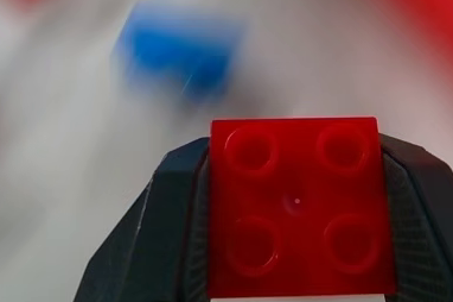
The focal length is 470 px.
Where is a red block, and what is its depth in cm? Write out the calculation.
Location: (299, 205)
Endpoints: (298, 119), (301, 296)
Apparent size = √((301 - 298)² + (296 - 119)²) = 177 px
True size ≈ 3.1 cm
Distance from the camera = focal length × true size / apparent size = 470 × 3.1 / 177 = 8.2 cm
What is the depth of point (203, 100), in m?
0.148
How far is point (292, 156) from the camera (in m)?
0.085
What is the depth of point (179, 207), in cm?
6.9
